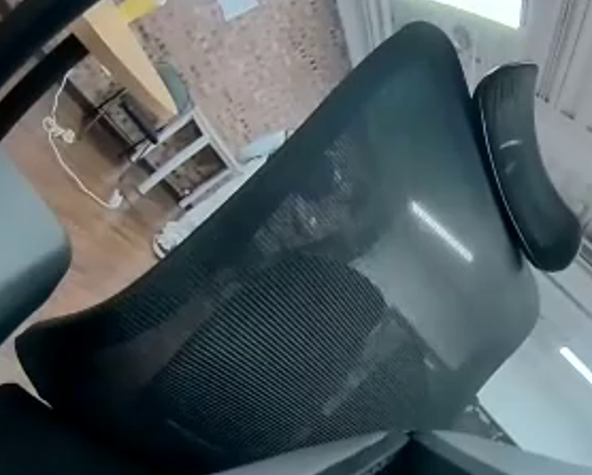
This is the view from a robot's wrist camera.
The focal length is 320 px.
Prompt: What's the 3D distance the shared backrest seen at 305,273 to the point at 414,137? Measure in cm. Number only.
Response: 17.6

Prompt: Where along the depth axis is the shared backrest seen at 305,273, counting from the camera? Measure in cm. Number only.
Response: 27.6

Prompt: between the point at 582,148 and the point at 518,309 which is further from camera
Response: point at 582,148

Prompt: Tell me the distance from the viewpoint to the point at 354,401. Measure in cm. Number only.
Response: 31.3

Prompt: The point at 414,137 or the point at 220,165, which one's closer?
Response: point at 414,137

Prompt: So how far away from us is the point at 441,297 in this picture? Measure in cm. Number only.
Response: 34.9

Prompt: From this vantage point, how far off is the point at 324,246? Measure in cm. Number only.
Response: 28.2

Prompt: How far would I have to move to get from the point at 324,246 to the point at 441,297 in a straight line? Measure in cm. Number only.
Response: 17.4

